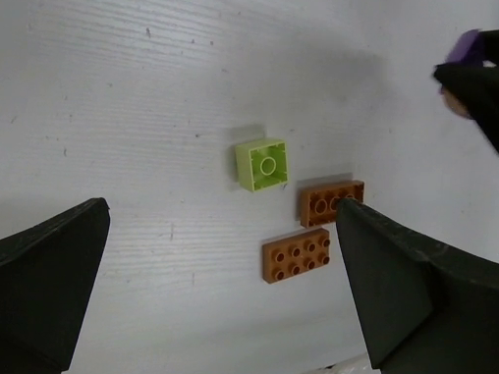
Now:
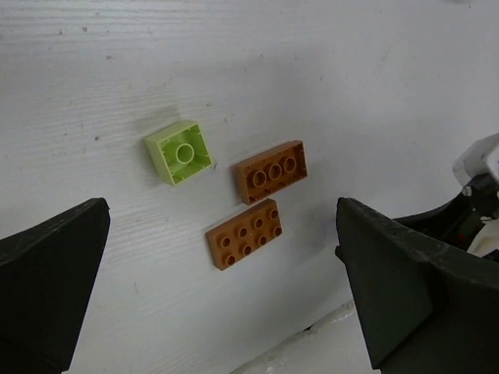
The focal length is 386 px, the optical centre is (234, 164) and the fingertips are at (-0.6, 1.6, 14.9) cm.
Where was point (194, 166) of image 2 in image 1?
[272, 180]
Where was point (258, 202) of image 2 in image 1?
[314, 229]
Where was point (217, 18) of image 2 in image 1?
[316, 57]
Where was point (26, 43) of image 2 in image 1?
[165, 44]
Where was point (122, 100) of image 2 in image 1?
[225, 108]
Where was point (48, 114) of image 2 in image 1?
[166, 105]
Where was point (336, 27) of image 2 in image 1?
[412, 88]
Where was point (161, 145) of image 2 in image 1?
[251, 153]
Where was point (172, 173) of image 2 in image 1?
[254, 180]
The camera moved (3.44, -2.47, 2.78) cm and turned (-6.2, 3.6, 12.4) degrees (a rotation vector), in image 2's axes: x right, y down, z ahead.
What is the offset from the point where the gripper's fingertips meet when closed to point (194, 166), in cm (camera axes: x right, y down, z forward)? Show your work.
In image 1: (272, 180)
Lens distortion: small
Without the rotation = (272, 180) rotated by (6.2, -3.6, -12.4) degrees = (246, 133)
Disparity in x = 246 - 194 = 52 px
Pixels from centre = 246 - 234 = 12 px
Depth = (focal length · move right - pixels from centre · move ahead) / disparity = (386 · 3.44 - 12 · 2.78) / 52 = (1327.84 - 33.36) / 52 = 1294.48 / 52 = 24.9 cm
Right of the camera = (x - centre x) · depth / focal length = (194 - 234) · 24.9 / 386 = -2.6 cm
Down from the camera = (y - centre y) · depth / focal length = (166 - 164) · 24.9 / 386 = 0.1 cm
Offset = (right, down, depth) - fingertips = (-2.6, 0.1, 24.9) - (-0.6, 1.6, 14.9) = (-2.0, -1.5, 10.0) cm
Would closing now pinch that exact spot? no
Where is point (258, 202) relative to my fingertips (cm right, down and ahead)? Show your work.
In image 1: (314, 229)
Lens distortion: small
Without the rotation = (314, 229) rotated by (6.2, -3.6, -12.4) degrees = (296, 171)
Disparity in x = 296 - 258 = 38 px
Pixels from centre = 296 - 234 = 62 px
Depth = (focal length · move right - pixels from centre · move ahead) / disparity = (386 · 3.44 - 62 · 2.78) / 38 = (1327.84 - 172.36) / 38 = 1155.48 / 38 = 30.4 cm
Right of the camera = (x - centre x) · depth / focal length = (258 - 234) · 30.4 / 386 = 1.9 cm
Down from the camera = (y - centre y) · depth / focal length = (202 - 164) · 30.4 / 386 = 3.0 cm
Offset = (right, down, depth) - fingertips = (1.9, 3.0, 30.4) - (-0.6, 1.6, 14.9) = (2.5, 1.4, 15.5) cm
Would closing now pinch that exact spot? no
